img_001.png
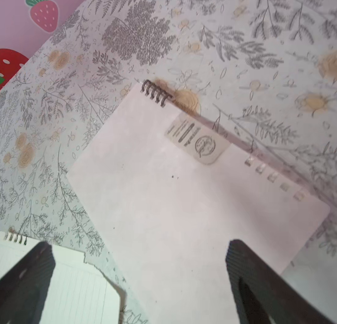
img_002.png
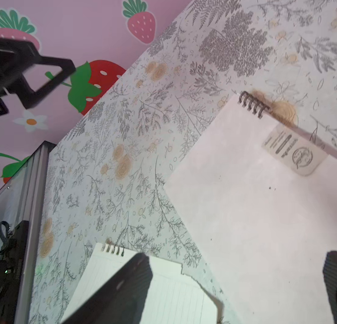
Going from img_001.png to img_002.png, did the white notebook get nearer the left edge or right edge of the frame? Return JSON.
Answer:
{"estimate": "right edge"}
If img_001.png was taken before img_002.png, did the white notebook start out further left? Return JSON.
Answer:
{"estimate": "yes"}
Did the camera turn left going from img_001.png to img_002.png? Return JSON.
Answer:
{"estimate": "yes"}
